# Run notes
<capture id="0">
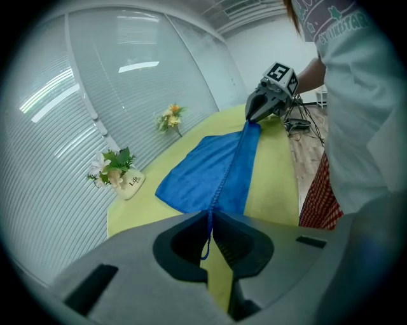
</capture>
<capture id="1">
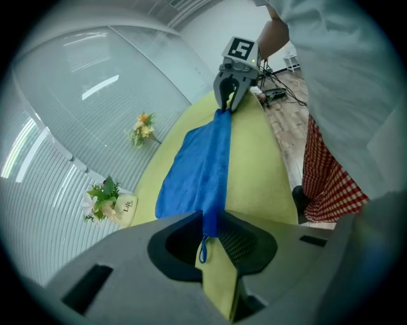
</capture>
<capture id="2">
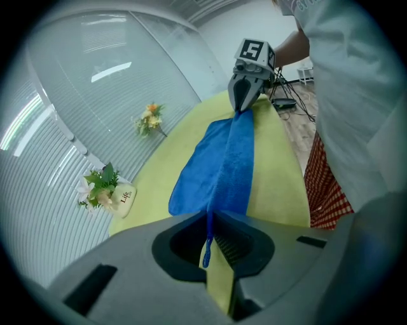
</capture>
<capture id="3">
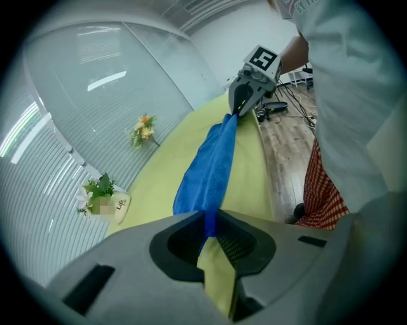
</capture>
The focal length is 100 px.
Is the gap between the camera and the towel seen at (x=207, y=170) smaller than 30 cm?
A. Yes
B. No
A

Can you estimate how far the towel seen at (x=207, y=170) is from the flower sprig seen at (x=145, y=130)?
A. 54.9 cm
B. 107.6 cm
A

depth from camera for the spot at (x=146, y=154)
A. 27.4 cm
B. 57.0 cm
B

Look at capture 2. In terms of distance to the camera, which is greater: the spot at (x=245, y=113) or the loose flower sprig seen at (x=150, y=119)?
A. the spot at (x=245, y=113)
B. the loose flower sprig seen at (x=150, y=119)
B

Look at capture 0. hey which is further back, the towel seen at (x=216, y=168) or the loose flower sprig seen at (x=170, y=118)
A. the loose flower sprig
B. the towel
A

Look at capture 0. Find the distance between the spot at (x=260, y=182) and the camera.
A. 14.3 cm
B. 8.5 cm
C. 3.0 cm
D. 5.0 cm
A

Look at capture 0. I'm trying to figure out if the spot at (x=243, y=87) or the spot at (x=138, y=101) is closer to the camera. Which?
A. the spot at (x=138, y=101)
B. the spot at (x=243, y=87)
A

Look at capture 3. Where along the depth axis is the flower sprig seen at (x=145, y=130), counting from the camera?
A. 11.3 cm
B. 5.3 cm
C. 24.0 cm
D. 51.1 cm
D

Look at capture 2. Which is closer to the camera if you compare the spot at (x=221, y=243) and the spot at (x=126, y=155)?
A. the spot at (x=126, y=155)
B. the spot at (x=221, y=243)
B

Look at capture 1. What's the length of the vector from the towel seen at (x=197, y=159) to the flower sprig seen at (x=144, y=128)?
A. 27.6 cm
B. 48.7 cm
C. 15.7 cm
B

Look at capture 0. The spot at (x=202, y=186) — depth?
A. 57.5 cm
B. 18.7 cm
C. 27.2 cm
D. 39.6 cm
B

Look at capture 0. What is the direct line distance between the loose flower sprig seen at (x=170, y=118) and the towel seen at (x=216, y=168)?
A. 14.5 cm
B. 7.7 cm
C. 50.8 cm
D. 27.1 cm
C

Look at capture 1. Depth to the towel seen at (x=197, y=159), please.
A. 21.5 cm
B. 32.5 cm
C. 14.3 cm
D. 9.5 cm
A

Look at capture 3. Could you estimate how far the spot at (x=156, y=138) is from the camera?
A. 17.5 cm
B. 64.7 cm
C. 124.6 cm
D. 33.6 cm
B

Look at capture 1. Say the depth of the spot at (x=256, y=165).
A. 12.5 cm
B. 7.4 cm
A

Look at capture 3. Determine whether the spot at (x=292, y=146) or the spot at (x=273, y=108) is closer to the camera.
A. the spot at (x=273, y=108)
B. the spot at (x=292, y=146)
B

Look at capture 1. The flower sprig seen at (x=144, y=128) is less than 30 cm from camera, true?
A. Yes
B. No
B

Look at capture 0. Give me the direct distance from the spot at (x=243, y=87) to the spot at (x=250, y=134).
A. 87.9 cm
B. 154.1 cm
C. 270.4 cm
C

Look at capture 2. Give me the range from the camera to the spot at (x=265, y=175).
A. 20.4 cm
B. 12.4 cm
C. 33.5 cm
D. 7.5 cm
B

